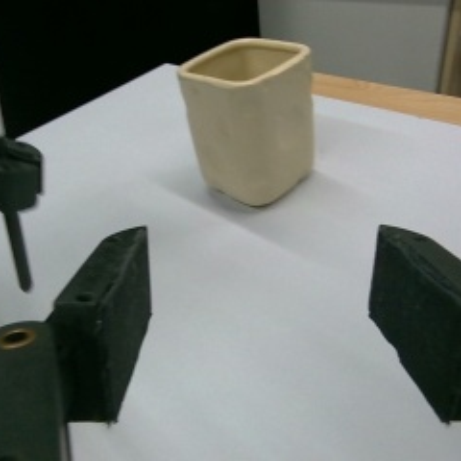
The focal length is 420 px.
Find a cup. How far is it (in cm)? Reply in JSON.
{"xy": [250, 97], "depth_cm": 27.5}
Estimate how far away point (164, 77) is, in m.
0.619
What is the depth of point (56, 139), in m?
0.516
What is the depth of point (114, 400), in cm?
7.7
